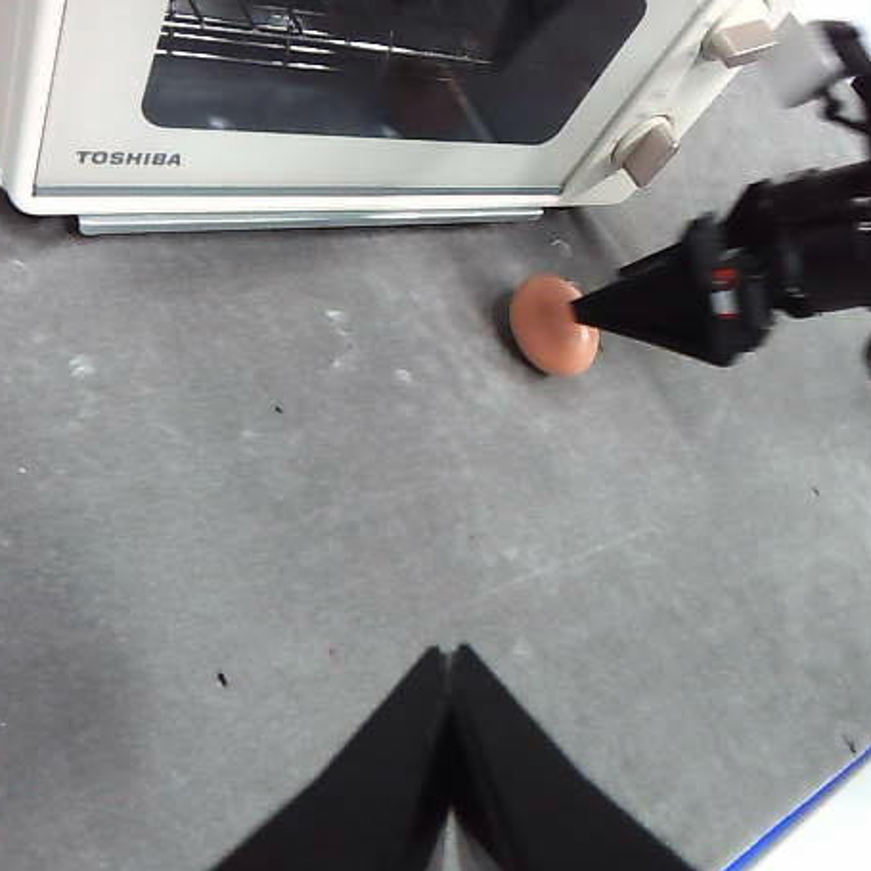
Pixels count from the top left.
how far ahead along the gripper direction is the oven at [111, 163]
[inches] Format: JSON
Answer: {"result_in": 10.0}
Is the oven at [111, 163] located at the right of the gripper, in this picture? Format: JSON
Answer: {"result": false}
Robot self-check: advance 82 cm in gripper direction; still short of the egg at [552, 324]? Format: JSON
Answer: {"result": false}
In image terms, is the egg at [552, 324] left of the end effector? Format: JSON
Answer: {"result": false}
